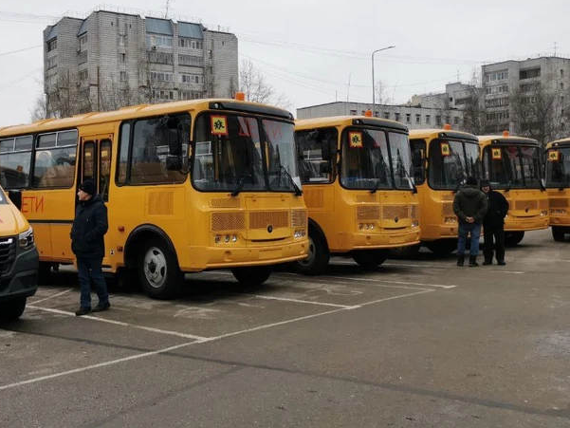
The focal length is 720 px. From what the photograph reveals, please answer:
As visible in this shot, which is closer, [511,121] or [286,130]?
[286,130]

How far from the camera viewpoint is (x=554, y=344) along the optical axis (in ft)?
24.5

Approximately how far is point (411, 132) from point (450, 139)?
92 cm

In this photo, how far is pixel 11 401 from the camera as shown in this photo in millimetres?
5391

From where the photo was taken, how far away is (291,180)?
37.2 feet

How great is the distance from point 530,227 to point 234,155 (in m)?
11.1

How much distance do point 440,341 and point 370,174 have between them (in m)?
6.23

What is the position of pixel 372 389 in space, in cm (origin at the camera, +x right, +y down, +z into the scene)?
(67, 137, 574)

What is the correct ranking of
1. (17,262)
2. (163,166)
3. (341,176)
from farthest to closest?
1. (341,176)
2. (163,166)
3. (17,262)

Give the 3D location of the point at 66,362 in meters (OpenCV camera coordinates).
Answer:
(-2.04, 1.39, 6.63)

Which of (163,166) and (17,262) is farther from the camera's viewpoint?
(163,166)

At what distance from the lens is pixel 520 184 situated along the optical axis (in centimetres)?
1904

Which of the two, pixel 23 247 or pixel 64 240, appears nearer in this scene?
pixel 23 247

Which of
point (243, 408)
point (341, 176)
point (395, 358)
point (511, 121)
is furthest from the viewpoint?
point (511, 121)

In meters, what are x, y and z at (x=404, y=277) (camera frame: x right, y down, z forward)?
(2.18, 1.16, 13.43)

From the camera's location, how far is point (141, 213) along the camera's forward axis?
420 inches

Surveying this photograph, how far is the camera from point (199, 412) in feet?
16.8

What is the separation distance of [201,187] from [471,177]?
23.1 ft

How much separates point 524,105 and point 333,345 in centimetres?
5076

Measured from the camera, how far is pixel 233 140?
10464 mm

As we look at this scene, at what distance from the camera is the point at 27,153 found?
1310cm

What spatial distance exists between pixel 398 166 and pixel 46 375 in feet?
30.4

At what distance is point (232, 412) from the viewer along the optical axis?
16.8ft
